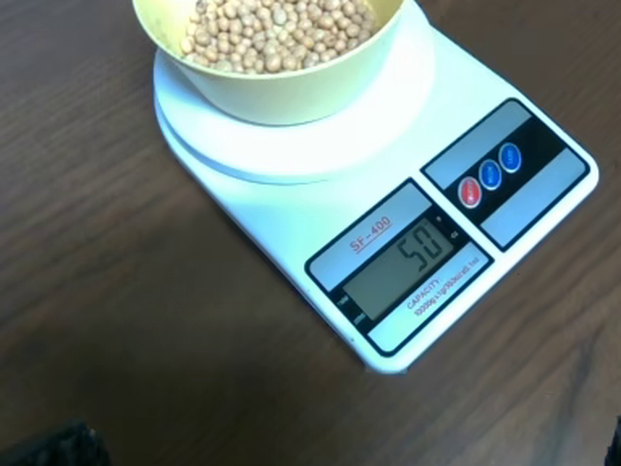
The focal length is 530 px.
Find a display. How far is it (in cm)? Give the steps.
Location: (418, 251)
Edges: (357, 303), (439, 233)
Span in the image = √((439 − 357)² + (303 − 233)²) = 108 px
Real span ≈ 5.0 cm
Depth = focal length × real span ÷ span in the image = 530 × 5.0 ÷ 108 = 24.5 cm
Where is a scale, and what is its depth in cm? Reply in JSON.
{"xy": [393, 198], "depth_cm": 24.3}
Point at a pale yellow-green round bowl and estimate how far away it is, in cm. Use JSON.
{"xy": [296, 97], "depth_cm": 21.3}
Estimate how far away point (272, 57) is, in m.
0.24
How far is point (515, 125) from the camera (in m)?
0.26
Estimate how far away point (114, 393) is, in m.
0.23
